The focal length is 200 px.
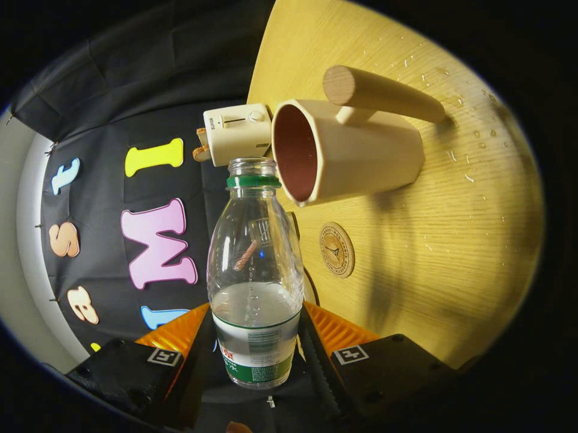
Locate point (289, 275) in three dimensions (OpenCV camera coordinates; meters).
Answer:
(0.001, 0.037, 0.106)

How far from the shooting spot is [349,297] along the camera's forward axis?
0.290 metres

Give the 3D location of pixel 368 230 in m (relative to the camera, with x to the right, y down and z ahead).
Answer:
(0.100, 0.019, 0.234)

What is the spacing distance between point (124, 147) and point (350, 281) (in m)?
1.077

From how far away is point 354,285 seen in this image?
275mm

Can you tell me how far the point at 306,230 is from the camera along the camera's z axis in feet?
1.345

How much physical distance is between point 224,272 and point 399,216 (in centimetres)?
17.5

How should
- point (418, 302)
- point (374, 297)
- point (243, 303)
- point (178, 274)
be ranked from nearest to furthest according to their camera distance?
1. point (243, 303)
2. point (418, 302)
3. point (374, 297)
4. point (178, 274)

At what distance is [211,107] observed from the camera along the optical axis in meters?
0.792

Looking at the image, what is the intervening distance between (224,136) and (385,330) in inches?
19.48

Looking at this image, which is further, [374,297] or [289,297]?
[374,297]

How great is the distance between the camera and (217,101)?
832 millimetres

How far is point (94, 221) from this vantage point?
1.831 ft

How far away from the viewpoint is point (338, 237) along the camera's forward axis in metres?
0.293

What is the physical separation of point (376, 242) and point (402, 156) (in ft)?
0.433

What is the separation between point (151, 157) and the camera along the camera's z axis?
0.671 metres

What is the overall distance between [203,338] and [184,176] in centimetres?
74.9

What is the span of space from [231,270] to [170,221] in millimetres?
679

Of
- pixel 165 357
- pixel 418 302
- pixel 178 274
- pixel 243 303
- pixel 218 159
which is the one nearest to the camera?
pixel 165 357

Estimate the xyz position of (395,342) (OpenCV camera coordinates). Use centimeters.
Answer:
(5.7, 7.0, 6.8)

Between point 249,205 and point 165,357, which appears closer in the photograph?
point 165,357

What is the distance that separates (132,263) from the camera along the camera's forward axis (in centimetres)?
57.2
